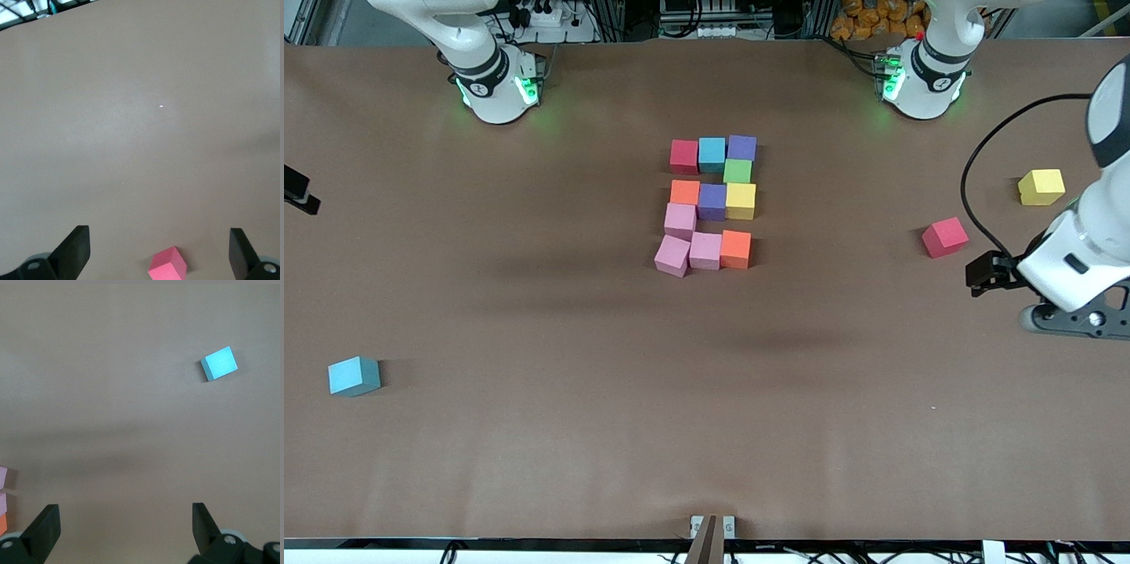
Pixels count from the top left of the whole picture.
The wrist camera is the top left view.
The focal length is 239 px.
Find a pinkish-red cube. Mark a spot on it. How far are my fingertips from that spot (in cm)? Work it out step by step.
Where the fingertips would meet: pixel (160, 239), depth: about 16.4 cm
Pinkish-red cube: pixel (167, 269), depth: about 51.2 cm
Ahead = object depth - fingertip depth = 51.2 - 16.4 = 34.8 cm
Right of the fingertips: about -0.6 cm
Down from the fingertips: about 19.5 cm
Distance = sqrt(ahead^2 + right^2 + down^2) = sqrt(34.8^2 + (-0.6)^2 + 19.5^2) = 39.9 cm
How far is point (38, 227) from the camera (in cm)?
60.4
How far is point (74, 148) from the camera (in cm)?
55.4
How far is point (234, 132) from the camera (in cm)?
50.0
